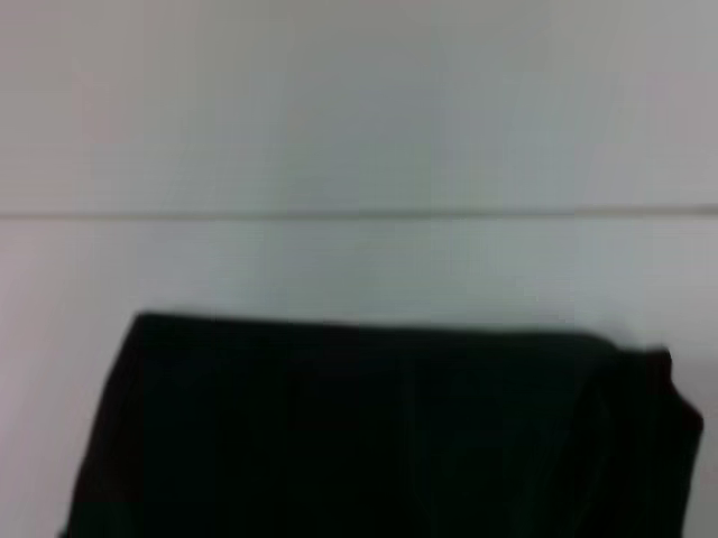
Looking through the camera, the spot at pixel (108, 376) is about 35.5 centimetres away.
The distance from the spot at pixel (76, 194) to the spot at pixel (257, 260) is 15.6 centimetres.
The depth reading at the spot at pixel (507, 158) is 33.9 centimetres.
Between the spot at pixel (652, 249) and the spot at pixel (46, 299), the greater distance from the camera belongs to the spot at pixel (46, 299).
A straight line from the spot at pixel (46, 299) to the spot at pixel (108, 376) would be 8.2 centimetres long.
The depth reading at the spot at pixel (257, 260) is 36.2 centimetres.
